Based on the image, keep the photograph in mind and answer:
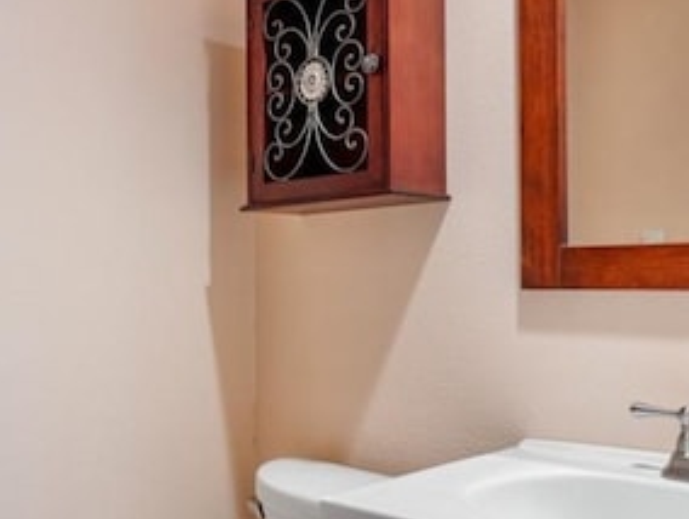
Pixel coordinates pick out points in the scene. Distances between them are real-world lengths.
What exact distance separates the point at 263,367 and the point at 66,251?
1.81ft

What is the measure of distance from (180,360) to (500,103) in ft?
2.66

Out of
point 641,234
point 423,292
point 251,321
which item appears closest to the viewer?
point 641,234

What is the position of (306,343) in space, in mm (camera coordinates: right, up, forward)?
(-85, -184, 1722)

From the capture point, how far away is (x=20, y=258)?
4.57 feet

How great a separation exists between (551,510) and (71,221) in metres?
0.97

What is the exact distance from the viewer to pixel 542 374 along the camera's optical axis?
4.47ft

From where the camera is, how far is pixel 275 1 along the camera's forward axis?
1.59 metres

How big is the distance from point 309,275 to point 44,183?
0.58 m

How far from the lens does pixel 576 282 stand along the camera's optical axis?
1.32 meters

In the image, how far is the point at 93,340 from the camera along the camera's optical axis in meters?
1.50

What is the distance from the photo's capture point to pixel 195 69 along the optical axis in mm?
1717

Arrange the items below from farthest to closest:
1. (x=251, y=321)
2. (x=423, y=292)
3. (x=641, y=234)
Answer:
(x=251, y=321) → (x=423, y=292) → (x=641, y=234)

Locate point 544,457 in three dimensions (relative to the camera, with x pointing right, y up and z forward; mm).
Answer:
(310, -313, 1280)

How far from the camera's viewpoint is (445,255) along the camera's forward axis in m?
1.50

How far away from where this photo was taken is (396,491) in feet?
3.44

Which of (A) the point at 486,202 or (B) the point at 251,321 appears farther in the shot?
(B) the point at 251,321

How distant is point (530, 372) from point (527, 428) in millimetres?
95

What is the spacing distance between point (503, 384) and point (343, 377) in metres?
0.37

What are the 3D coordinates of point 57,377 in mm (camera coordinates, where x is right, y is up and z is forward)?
(-541, -222, 1435)

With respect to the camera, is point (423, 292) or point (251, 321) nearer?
point (423, 292)

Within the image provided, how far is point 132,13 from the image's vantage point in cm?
160
